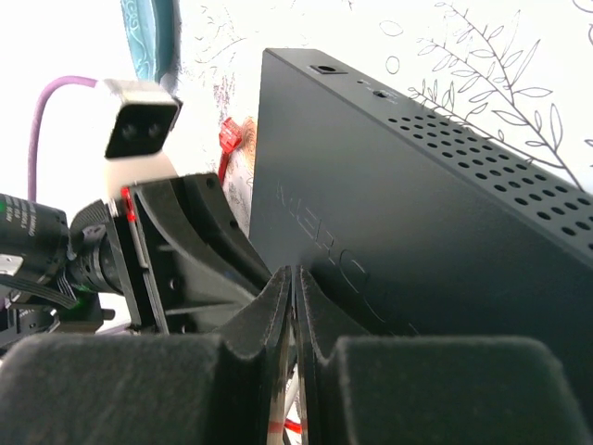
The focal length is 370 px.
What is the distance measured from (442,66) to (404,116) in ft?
0.060

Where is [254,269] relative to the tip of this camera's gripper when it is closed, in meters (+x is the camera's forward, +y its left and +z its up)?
(0.067, 0.024, -0.006)

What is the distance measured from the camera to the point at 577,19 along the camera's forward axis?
75mm

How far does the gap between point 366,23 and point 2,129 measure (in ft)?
2.113

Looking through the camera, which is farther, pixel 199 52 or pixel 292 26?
pixel 199 52

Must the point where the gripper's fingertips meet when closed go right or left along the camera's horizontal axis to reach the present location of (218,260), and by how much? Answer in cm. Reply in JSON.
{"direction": "left", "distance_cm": 4.3}

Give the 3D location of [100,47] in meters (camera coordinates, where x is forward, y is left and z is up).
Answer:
(0.518, 0.282, 0.257)

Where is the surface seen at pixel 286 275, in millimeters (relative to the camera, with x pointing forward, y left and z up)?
(130, 4, -18)

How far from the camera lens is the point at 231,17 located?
224mm

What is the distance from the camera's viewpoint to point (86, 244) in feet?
0.834

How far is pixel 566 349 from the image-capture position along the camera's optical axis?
2.59 inches

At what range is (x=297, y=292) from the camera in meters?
0.114

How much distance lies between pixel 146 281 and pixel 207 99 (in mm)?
162

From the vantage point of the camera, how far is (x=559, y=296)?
2.61 inches

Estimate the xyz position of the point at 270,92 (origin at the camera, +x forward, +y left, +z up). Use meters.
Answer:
(0.149, 0.011, 0.055)

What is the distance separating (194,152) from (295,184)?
0.855ft

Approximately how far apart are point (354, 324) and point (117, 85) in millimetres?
191

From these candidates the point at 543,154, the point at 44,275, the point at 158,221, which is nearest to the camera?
the point at 543,154

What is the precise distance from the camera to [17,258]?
224 mm

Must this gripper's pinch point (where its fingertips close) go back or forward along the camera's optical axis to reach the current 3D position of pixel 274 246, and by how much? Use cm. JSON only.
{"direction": "forward", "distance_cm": 2.3}

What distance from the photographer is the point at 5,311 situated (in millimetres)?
274

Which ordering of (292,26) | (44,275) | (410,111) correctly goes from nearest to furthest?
(410,111) → (292,26) → (44,275)

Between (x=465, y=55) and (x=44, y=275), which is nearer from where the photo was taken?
(x=465, y=55)

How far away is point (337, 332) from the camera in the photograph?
0.081 metres

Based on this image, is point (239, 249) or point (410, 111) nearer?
point (410, 111)

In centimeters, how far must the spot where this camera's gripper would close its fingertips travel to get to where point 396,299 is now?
5.4
